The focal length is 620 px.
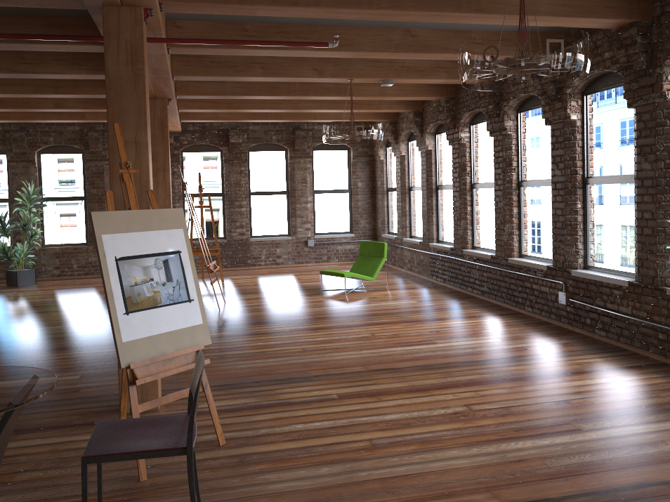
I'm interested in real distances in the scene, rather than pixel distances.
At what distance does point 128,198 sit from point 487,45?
2.43 m

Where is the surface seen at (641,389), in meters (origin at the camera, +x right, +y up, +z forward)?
(2.45, -1.10, 5.02)

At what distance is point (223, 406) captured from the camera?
4932 millimetres

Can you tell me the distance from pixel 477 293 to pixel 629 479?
609cm

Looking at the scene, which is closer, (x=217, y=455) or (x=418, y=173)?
(x=217, y=455)

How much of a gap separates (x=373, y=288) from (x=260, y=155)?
513cm

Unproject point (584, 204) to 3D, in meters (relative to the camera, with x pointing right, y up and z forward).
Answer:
(2.84, 0.53, 7.05)

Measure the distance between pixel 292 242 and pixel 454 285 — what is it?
16.5ft

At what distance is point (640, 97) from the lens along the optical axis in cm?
584

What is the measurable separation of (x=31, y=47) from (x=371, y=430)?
15.6ft

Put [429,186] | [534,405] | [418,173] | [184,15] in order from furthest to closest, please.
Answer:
[418,173]
[429,186]
[184,15]
[534,405]

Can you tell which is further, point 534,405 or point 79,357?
point 79,357

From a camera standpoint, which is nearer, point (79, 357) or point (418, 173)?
point (79, 357)

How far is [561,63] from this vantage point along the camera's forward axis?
3514 mm

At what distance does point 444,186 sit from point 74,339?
6505mm

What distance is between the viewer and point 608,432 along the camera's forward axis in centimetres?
417

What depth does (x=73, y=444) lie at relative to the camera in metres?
4.25

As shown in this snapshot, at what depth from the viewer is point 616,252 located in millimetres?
6594

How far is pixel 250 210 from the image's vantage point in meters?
14.2

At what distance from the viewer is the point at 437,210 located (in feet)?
37.2

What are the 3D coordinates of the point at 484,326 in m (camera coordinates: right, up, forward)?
(1.79, -0.90, 7.46)

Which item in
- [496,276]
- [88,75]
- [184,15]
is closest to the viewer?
[184,15]

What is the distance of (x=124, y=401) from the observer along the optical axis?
4273mm
